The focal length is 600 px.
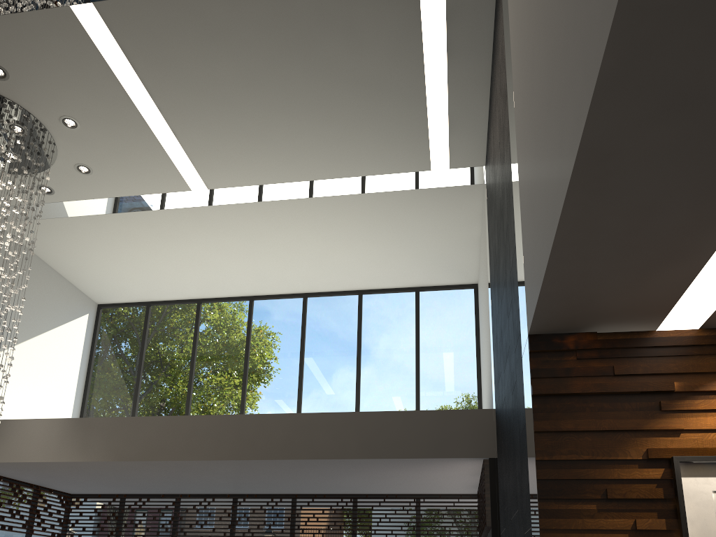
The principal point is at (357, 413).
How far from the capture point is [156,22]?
4926 millimetres

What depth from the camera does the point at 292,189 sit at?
22.8 ft

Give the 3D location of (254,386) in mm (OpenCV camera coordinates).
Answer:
(-1562, -407, 9069)

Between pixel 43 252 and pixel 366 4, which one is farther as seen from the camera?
pixel 43 252

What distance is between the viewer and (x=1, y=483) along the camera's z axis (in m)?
7.71

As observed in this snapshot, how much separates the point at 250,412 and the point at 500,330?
4.94 meters

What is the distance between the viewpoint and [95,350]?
9697 mm

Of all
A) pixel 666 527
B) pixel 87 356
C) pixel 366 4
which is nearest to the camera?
pixel 666 527

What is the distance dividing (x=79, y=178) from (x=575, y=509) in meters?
6.60

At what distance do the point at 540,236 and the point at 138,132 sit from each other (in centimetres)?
511

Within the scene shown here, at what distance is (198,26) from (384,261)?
3990mm

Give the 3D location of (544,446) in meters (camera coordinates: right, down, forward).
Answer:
(0.90, 0.16, 2.91)

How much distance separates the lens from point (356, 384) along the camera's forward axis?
8.79 m

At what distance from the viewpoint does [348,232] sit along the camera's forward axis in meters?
7.74

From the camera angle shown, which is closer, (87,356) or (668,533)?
(668,533)

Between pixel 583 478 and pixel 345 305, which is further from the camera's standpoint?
pixel 345 305

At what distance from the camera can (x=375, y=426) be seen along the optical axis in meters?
6.16

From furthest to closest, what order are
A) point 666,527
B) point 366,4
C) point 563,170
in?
point 366,4 > point 666,527 > point 563,170

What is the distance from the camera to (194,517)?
8.61m

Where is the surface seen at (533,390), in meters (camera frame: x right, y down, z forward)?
(0.87, -0.11, 2.98)

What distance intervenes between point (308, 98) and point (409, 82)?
95 centimetres

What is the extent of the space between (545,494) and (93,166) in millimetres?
6202

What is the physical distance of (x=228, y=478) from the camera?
7361 millimetres
